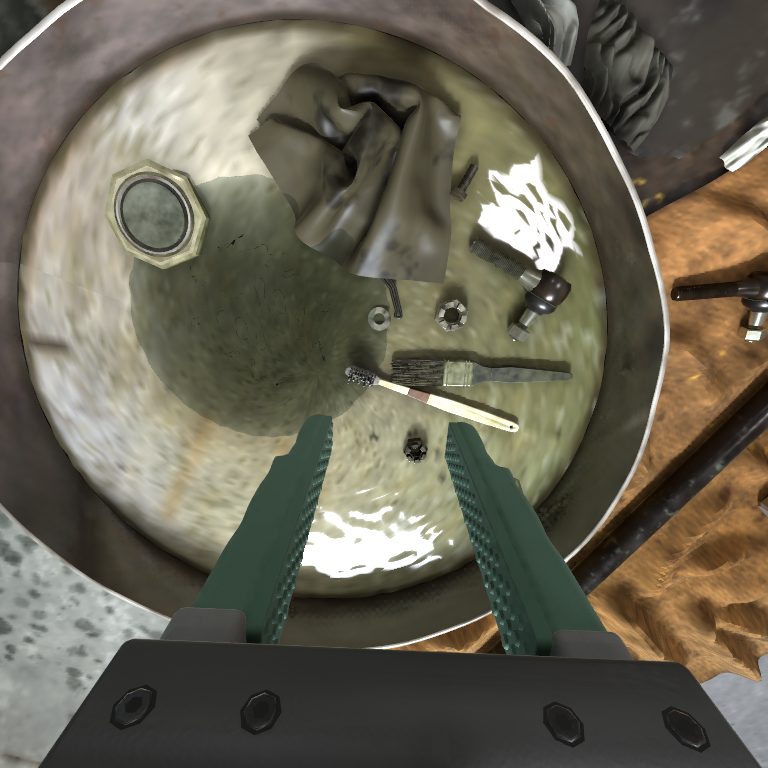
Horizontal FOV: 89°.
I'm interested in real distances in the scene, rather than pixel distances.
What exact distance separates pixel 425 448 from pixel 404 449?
22 millimetres

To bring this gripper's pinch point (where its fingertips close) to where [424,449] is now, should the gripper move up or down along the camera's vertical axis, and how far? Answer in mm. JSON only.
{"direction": "down", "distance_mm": 43}

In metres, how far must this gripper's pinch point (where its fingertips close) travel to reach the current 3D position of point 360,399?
0.225

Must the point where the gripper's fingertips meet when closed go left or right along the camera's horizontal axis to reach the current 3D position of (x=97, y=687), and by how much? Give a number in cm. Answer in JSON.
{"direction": "left", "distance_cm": 3.8}

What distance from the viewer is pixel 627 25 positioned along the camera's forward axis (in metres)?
0.303

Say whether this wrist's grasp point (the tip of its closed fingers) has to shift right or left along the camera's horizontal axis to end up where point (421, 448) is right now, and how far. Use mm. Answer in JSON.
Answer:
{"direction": "right", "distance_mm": 35}

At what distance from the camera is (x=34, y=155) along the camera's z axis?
1.020 feet

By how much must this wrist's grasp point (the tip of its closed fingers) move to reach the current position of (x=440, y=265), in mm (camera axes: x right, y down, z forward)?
(48, -129, 180)

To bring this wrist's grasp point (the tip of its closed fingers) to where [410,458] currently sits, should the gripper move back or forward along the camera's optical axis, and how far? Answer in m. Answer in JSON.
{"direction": "forward", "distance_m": 0.225}

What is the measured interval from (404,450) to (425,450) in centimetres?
2.2

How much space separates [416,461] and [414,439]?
2.2 centimetres

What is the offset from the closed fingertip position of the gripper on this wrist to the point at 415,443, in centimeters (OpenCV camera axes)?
(2.9, 3.7, 22.2)

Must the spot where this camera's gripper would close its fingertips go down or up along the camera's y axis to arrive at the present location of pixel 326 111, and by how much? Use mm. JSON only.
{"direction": "up", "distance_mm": 224}

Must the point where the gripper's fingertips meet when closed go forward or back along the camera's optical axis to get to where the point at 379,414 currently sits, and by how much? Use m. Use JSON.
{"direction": "forward", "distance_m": 0.227}

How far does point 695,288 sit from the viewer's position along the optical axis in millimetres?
359

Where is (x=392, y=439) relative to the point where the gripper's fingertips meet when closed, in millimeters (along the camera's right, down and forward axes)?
(6, 35, 235)

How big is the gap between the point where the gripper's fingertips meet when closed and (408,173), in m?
0.226

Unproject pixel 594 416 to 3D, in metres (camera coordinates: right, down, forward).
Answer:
(0.213, 0.033, 0.391)

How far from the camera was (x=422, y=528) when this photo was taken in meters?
0.436

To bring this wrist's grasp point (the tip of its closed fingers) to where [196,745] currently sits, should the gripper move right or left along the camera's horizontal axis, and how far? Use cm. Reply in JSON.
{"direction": "left", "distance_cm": 2.3}
